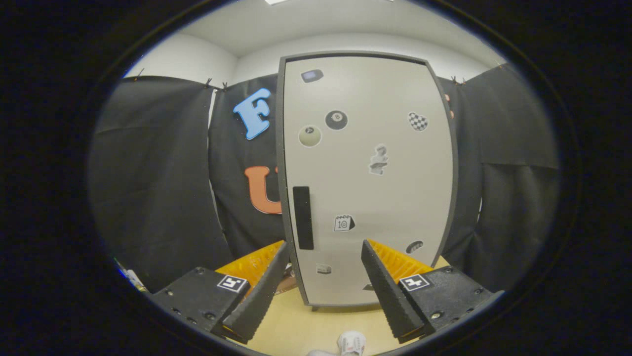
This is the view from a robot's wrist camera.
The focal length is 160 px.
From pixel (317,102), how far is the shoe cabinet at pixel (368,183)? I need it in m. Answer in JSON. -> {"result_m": 0.220}
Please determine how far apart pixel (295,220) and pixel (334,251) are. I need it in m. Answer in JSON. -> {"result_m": 0.122}
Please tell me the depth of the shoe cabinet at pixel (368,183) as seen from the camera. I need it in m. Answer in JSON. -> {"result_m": 0.304}
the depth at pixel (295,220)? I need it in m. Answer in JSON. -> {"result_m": 0.335}
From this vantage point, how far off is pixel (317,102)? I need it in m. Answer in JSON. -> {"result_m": 0.300}
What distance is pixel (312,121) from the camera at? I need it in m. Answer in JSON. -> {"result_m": 0.306}
